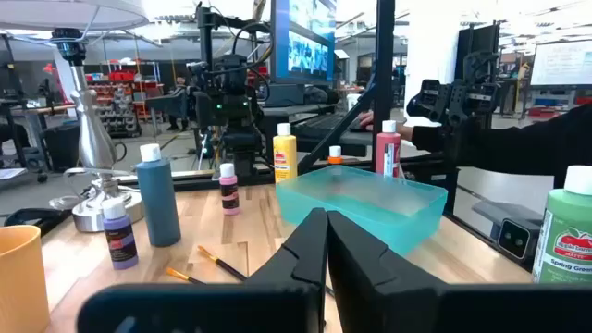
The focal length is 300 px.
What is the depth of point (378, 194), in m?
0.593
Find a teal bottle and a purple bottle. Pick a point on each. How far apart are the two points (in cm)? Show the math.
Teal bottle: pixel (154, 177), depth ≈ 45.9 cm
Purple bottle: pixel (116, 218), depth ≈ 42.0 cm
Difference in the image plane ≈ 6.8 cm
Depth difference = 45.9 − 42.0 = 3.9 cm
Distance = √(difference in the image plane² + depth difference²) = √(6.8² + 3.9²) = 7.8 cm
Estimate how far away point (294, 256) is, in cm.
7.0
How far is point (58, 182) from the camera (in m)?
2.734
